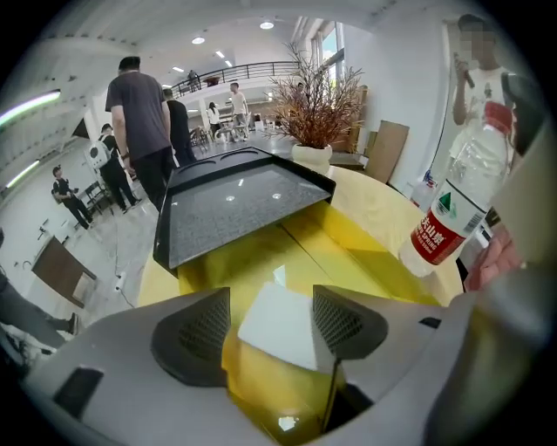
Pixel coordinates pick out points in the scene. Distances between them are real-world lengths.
Query: How far is the spot at pixel (x=306, y=161) away from the spot at pixel (x=348, y=152)?
Result: 2601 millimetres
Query: the depth at the spot at pixel (x=254, y=271)?
Result: 143 millimetres
Query: Point to any container, then give the depth in mm.
Result: (x=234, y=205), 146 millimetres
